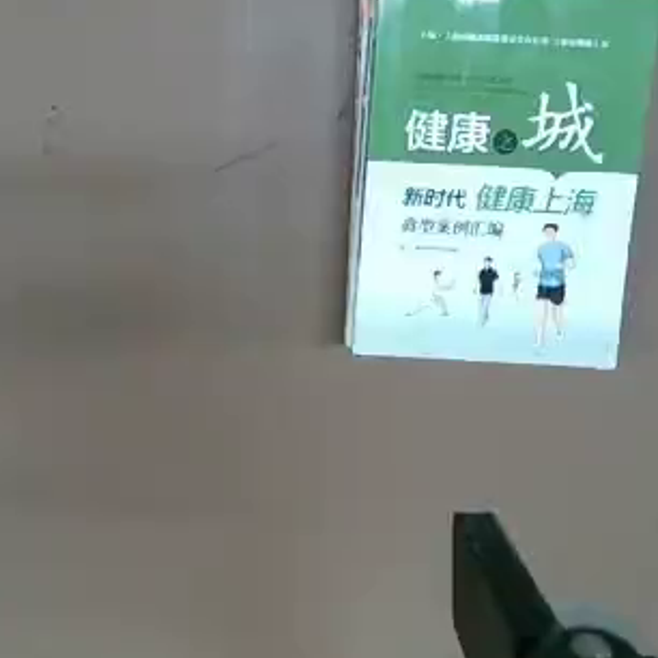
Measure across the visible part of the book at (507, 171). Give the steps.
Physical span ~ 17.8 cm
Endpoints: (356, 162), (637, 179)
Span in pixels = sqrt((637 - 356)**2 + (179 - 162)**2) = 282 px
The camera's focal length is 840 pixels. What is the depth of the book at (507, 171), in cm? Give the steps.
Distance from the camera = focal length * physical span / span in pixels = 840 * 17.8 / 282 = 53.0 cm
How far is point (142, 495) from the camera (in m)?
0.601
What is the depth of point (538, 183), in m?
0.523
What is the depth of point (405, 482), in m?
0.600
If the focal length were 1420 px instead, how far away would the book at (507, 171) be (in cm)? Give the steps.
Distance from the camera = focal length * physical span / span in pixels = 1420 * 17.8 / 282 = 89.6 cm
